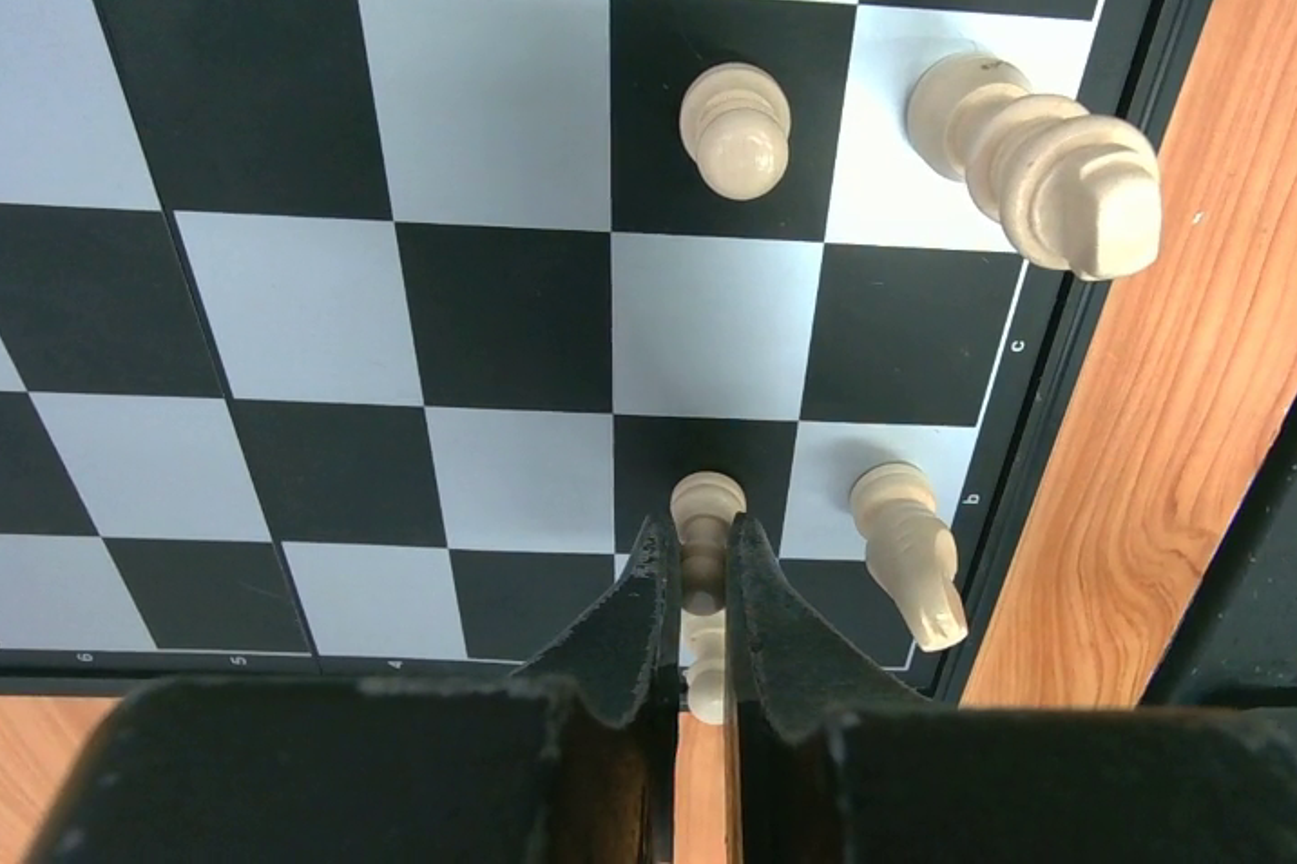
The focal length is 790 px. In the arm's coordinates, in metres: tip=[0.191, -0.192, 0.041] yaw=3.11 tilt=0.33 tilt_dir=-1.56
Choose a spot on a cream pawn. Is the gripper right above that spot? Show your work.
Cream pawn: pixel (709, 499)
Going straight down, the gripper lands at: (708, 491)
Offset right in the picture ≈ 0.000 m
Offset up in the picture ≈ 0.004 m
Picture right, in the arm's axes = (cos(yaw), sin(yaw)) = (cos(3.11), sin(3.11)) = (-1.000, 0.032)
Picture up, in the arm's axes = (-sin(yaw), cos(yaw)) = (-0.032, -1.000)
Move = offset right × picture right + offset up × picture up = 0.000 × (-1.000, 0.032) + 0.004 × (-0.032, -1.000) = (0.000, -0.004) m
New position = tip + move = (0.191, -0.192) + (0.000, -0.004) = (0.191, -0.196) m
Distance to move = √(0.000² + (-0.004)²) = 0.004 m
Lined up (within 0.02 m)? 0.004 < 0.02, so yes
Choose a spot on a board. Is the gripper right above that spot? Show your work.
Board: pixel (477, 285)
Going straight down, the gripper lands at: (708, 491)
Offset right in the picture ≈ -0.040 m
Offset up in the picture ≈ 0.044 m
Picture right, in the arm's axes = (cos(yaw), sin(yaw)) = (cos(3.11), sin(3.11)) = (-1.000, 0.032)
Picture up, in the arm's axes = (-sin(yaw), cos(yaw)) = (-0.032, -1.000)
Move = offset right × picture right + offset up × picture up = -0.040 × (-1.000, 0.032) + 0.044 × (-0.032, -1.000) = (0.039, -0.045) m
New position = tip + move = (0.191, -0.192) + (0.039, -0.045) = (0.230, -0.237) m
Distance to move = √(0.039² + (-0.045)²) = 0.060 m
Lined up (within 0.02 m)? 0.060 ≥ 0.02, so no
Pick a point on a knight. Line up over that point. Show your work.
Knight: pixel (906, 549)
Going straight down, the gripper lands at: (708, 491)
Offset right in the picture ≈ 0.035 m
Offset up in the picture ≈ 0.004 m
Picture right, in the arm's axes = (cos(yaw), sin(yaw)) = (cos(3.11), sin(3.11)) = (-1.000, 0.032)
Picture up, in the arm's axes = (-sin(yaw), cos(yaw)) = (-0.032, -1.000)
Move = offset right × picture right + offset up × picture up = 0.035 × (-1.000, 0.032) + 0.004 × (-0.032, -1.000) = (-0.035, -0.003) m
New position = tip + move = (0.191, -0.192) + (-0.035, -0.003) = (0.156, -0.195) m
Distance to move = √((-0.035)² + (-0.003)²) = 0.035 m
Lined up to begin with (within 0.02 m)? 0.035 ≥ 0.02, so no
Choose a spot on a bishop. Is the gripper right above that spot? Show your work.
Bishop: pixel (1042, 162)
Going straight down, the gripper lands at: (708, 491)
Offset right in the picture ≈ 0.034 m
Offset up in the picture ≈ 0.076 m
Picture right, in the arm's axes = (cos(yaw), sin(yaw)) = (cos(3.11), sin(3.11)) = (-1.000, 0.032)
Picture up, in the arm's axes = (-sin(yaw), cos(yaw)) = (-0.032, -1.000)
Move = offset right × picture right + offset up × picture up = 0.034 × (-1.000, 0.032) + 0.076 × (-0.032, -1.000) = (-0.036, -0.075) m
New position = tip + move = (0.191, -0.192) + (-0.036, -0.075) = (0.155, -0.267) m
Distance to move = √((-0.036)² + (-0.075)²) = 0.083 m
Lined up (within 0.02 m)? 0.083 ≥ 0.02, so no
